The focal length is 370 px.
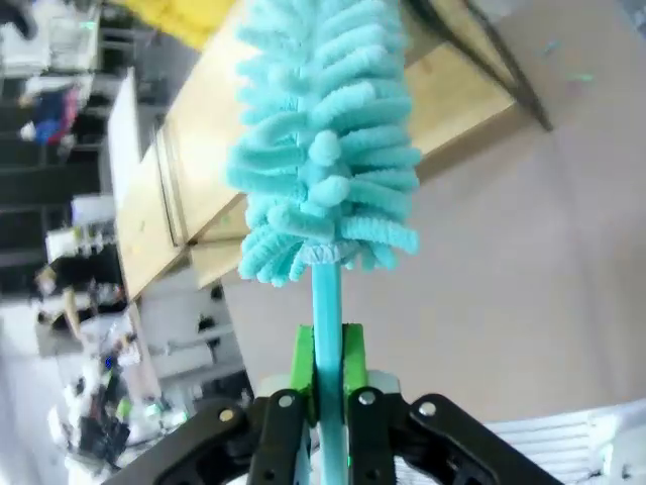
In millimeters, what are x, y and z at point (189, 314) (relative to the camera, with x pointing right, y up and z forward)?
(-1393, -685, 3580)

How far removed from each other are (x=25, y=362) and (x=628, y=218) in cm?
667.7

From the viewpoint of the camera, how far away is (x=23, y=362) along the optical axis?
13.757 feet

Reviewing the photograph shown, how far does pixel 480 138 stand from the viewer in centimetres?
49.7

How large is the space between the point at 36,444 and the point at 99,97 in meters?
5.445

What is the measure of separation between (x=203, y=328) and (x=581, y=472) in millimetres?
3333

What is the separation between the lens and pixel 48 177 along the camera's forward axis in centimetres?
454.8

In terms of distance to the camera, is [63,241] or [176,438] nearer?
[176,438]

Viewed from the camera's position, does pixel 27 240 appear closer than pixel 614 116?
No

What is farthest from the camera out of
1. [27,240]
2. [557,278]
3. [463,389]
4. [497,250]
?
[27,240]

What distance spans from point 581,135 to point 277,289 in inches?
28.95

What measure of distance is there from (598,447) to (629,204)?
1.576ft

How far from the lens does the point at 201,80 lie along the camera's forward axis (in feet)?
1.286

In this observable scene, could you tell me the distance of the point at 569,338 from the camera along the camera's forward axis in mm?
430

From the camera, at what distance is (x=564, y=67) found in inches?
15.08

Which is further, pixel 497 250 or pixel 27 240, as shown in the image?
pixel 27 240

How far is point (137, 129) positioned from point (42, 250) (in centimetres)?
453.6

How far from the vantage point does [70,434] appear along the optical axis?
50.6 cm

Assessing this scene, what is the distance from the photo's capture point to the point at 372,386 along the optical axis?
0.110 meters

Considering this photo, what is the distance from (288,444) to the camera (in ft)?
0.277

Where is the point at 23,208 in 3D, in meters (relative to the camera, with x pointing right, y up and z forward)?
(-4.639, 0.618, 4.277)

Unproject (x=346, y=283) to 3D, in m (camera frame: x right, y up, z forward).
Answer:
(0.046, -0.070, 0.733)

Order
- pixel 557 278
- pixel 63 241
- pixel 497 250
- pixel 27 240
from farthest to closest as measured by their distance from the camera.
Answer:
pixel 27 240, pixel 63 241, pixel 497 250, pixel 557 278
